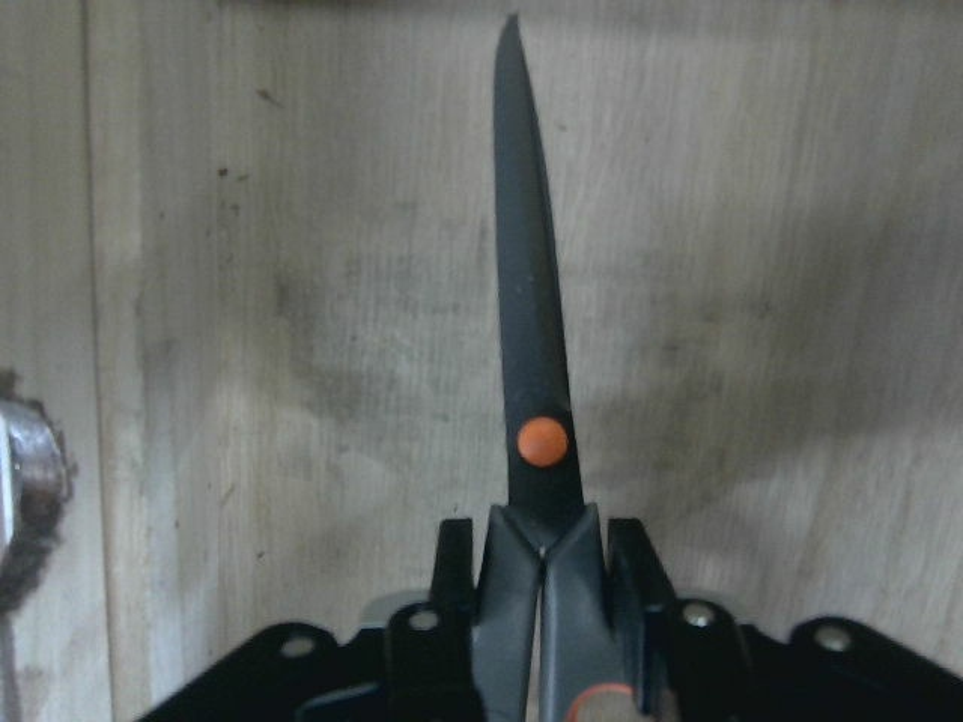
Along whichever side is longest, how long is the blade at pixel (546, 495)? roughly 0.104 m
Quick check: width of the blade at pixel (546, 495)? roughly 0.013 m
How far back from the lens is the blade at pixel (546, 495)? roughly 0.146 m
